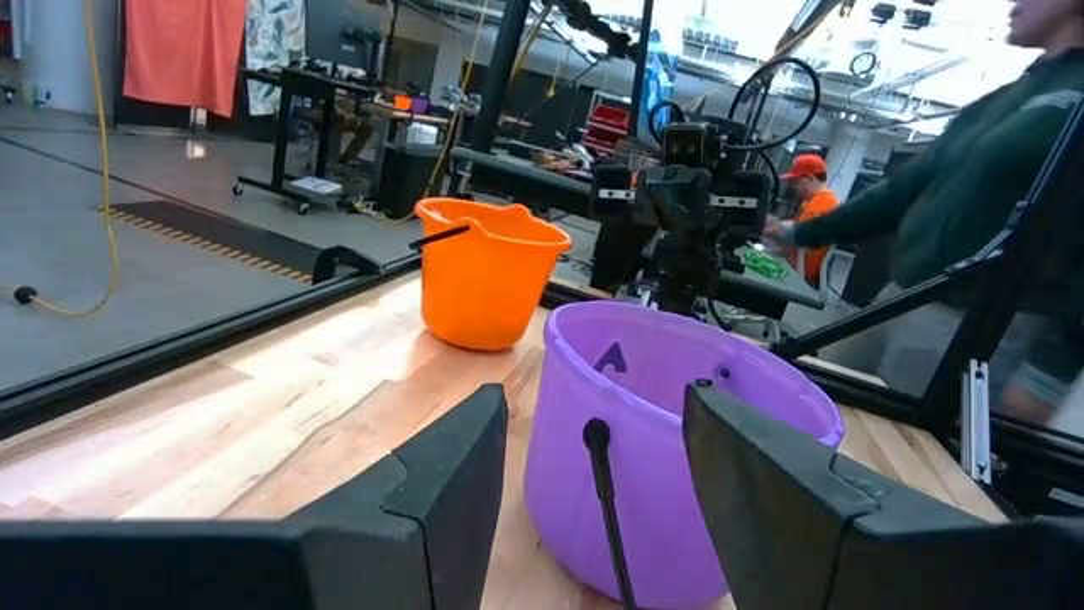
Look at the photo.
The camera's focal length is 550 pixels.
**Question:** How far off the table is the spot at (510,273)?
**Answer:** Its height is 3.8 in.

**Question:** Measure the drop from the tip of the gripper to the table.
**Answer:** The tips are 7.7 in up.

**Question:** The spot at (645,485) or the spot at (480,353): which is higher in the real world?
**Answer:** The spot at (645,485) is higher.

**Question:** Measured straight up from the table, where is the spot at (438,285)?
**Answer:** Its height is 2.4 in.

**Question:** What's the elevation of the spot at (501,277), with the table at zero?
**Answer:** Its height is 3.6 in.

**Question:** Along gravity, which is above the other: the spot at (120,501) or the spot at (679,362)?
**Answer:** It's the spot at (679,362).

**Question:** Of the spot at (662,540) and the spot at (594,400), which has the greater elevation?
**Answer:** It's the spot at (594,400).

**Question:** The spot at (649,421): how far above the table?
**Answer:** It's 5.2 in up.

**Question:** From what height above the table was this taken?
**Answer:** The camera is at 9.7 in.

